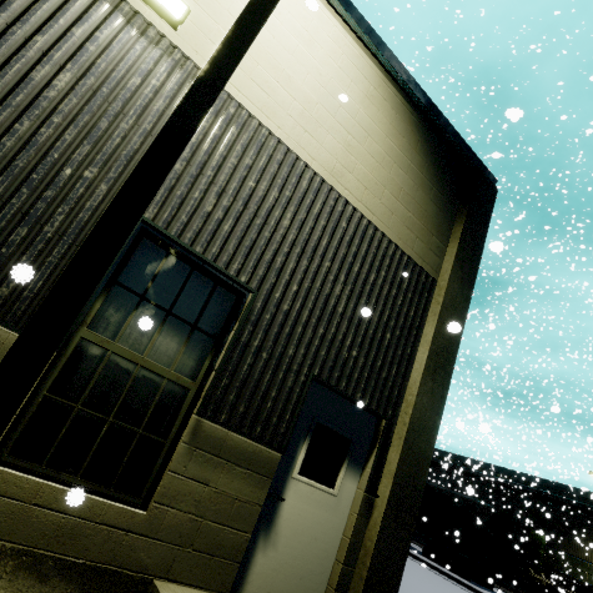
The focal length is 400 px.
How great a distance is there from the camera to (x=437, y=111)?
7024mm

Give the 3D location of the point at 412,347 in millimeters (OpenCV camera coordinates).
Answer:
(1798, 784, 6373)

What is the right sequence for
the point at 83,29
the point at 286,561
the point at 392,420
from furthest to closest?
the point at 392,420 → the point at 286,561 → the point at 83,29

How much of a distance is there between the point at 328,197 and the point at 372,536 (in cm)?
455

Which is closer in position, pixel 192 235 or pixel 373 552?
pixel 192 235

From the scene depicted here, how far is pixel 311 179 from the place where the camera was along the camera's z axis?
17.8ft

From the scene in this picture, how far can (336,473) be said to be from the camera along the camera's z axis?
5505 mm

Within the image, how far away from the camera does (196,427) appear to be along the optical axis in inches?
167

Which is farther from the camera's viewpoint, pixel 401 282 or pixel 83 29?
pixel 401 282

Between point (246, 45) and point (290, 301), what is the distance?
2956 mm

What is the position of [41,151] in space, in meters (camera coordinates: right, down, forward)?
(-2.36, -1.35, 3.53)

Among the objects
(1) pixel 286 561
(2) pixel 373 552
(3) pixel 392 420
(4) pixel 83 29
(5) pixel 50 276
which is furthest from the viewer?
(3) pixel 392 420

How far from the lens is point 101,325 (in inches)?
153

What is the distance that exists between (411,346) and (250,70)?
4567 millimetres

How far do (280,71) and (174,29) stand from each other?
1459 mm

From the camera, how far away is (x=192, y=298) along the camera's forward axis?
446 cm

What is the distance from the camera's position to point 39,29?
11.7ft

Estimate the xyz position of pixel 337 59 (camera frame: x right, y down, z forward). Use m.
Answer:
(0.61, -3.55, 5.89)

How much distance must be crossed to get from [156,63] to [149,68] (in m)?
0.12

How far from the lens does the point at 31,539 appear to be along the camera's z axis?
3323mm

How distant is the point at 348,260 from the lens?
18.8 ft

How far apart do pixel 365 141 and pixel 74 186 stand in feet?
13.8

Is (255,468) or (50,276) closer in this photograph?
(50,276)
